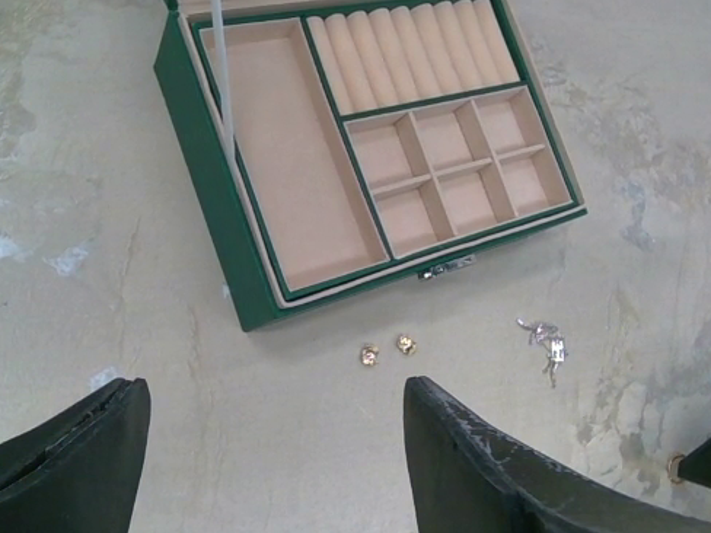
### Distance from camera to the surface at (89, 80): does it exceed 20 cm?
Yes.

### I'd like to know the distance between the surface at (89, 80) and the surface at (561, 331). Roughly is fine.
Approx. 36 cm.

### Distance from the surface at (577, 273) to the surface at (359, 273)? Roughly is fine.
Approx. 22 cm.

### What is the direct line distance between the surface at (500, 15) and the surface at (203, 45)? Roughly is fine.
Approx. 21 cm.

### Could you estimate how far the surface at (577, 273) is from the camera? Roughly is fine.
Approx. 48 cm.

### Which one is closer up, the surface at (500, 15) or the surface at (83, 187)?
The surface at (83, 187).

